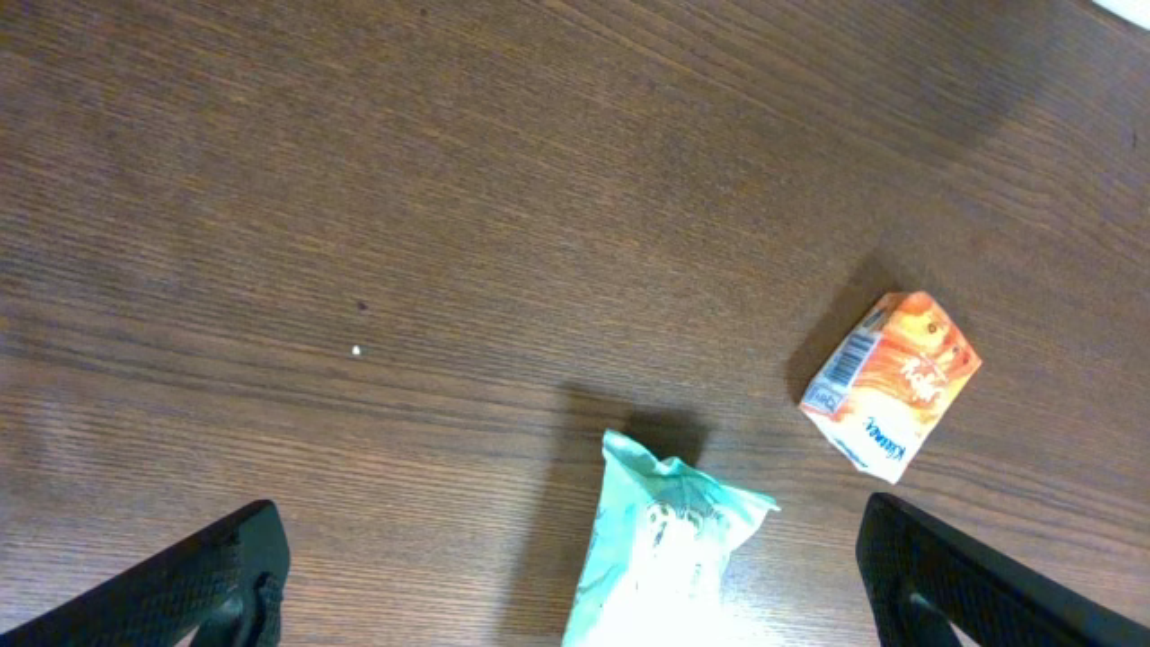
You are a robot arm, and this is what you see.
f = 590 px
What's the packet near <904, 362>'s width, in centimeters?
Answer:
5.7 centimeters.
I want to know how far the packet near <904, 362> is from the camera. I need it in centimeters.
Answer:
26.0 centimeters.
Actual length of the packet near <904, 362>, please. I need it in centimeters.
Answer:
8.0 centimeters.
